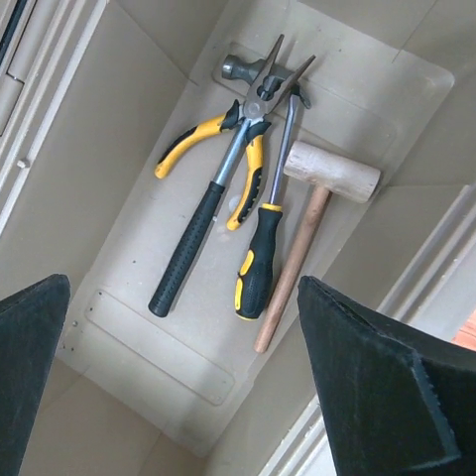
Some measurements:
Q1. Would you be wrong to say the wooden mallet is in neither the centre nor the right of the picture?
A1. yes

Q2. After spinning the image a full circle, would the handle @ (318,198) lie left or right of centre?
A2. right

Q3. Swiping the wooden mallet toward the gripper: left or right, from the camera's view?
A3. left

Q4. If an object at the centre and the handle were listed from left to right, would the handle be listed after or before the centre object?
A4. after

